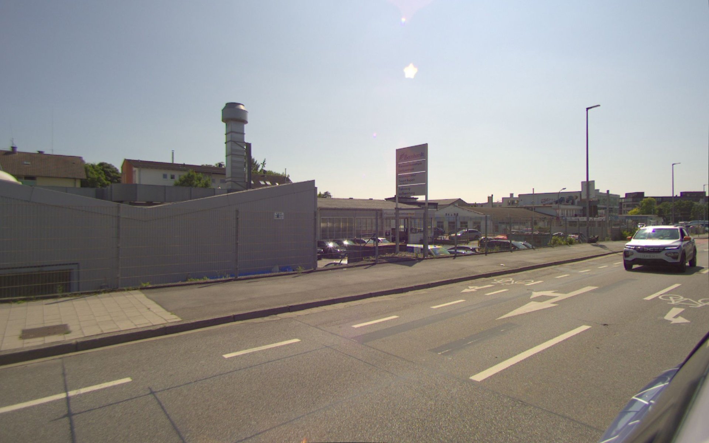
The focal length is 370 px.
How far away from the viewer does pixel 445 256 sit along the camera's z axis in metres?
14.5

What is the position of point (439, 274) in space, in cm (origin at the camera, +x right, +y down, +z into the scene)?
(253, 156, 1031)

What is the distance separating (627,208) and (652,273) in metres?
29.6

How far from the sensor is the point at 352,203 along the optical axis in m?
48.1

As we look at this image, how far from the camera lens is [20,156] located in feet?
180

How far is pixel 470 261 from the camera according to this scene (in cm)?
1327

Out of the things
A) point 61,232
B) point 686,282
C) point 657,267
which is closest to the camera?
point 686,282

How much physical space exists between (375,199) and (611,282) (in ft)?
162

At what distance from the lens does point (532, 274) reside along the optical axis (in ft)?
37.1

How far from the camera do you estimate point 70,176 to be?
54511mm

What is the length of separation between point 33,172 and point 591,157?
67472 millimetres

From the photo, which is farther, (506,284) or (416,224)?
(416,224)

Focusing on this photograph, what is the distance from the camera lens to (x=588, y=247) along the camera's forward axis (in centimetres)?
2139

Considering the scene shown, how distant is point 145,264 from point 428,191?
10.6 meters

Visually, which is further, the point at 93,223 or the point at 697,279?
the point at 93,223

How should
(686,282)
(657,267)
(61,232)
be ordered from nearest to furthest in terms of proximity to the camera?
(686,282)
(61,232)
(657,267)

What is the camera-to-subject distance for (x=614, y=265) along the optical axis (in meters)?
13.8

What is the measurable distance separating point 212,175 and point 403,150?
6317 cm

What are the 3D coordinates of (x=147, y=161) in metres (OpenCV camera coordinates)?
(-36.72, -9.73, 66.51)

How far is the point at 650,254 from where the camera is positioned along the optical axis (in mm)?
11936

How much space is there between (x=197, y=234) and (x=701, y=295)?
14.0m

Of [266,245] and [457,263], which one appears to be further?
[266,245]

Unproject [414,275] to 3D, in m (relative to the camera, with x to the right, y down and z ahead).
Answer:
(1.78, 1.56, 10.11)
